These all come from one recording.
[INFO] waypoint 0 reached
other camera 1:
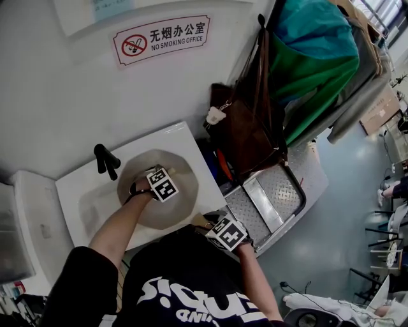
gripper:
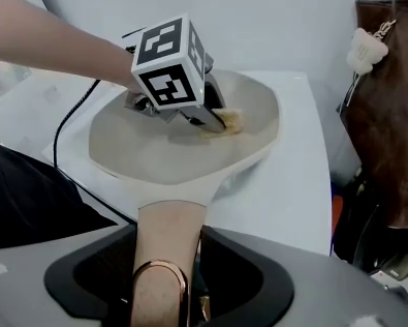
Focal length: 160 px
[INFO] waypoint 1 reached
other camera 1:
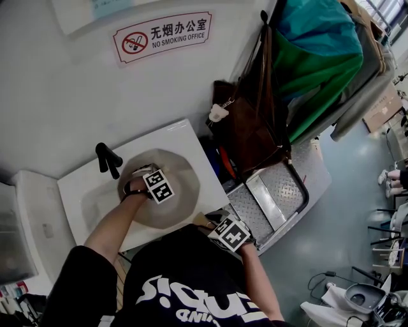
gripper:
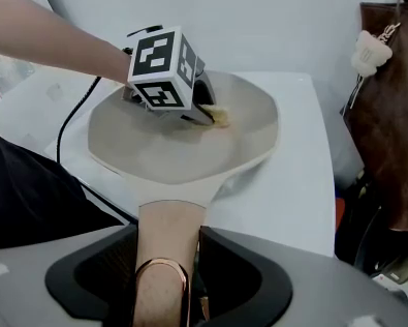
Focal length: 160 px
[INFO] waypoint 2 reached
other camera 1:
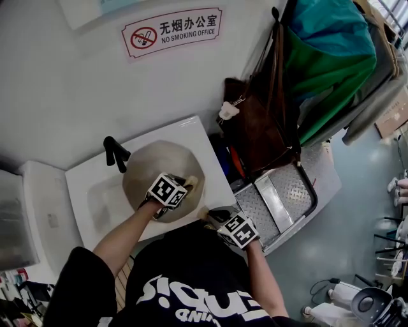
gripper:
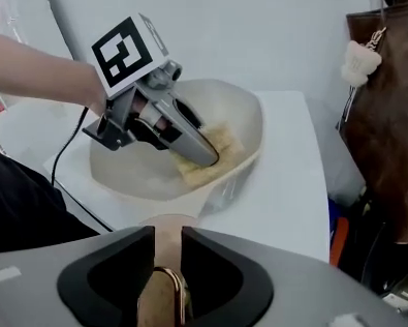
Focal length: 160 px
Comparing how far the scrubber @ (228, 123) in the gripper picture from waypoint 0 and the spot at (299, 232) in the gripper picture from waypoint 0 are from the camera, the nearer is the spot at (299, 232) in the gripper picture from waypoint 0.
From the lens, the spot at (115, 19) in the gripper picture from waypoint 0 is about 0.335 m away.
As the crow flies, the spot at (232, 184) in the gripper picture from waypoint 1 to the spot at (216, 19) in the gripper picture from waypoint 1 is 0.397 m.
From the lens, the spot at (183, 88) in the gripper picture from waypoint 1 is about 0.167 m away.
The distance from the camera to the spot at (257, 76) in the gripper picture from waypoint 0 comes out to 0.352 m.
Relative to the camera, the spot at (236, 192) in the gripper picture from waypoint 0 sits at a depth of 0.200 m.
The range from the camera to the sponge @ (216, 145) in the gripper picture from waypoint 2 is 0.195 m.
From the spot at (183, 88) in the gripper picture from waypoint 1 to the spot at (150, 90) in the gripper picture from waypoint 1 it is 0.043 m.
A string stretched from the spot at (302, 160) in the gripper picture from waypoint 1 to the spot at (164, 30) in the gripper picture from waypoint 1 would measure 0.242 m.
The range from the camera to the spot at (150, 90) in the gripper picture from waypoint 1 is 0.172 m.
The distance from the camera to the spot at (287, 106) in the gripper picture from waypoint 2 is 0.312 m.
